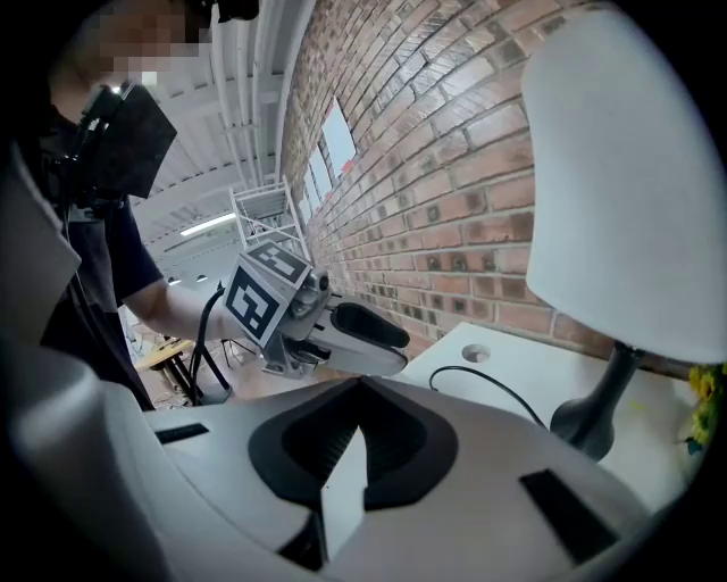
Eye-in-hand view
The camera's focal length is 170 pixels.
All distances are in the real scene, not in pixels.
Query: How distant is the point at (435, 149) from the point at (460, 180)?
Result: 3.7 in
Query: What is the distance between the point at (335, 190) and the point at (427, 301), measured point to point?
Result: 26.7 in
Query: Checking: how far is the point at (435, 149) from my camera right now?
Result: 11.7 in
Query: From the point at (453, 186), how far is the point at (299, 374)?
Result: 17.0 in
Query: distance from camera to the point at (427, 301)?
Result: 20.0 in
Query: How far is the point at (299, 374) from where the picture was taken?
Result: 7.1 in
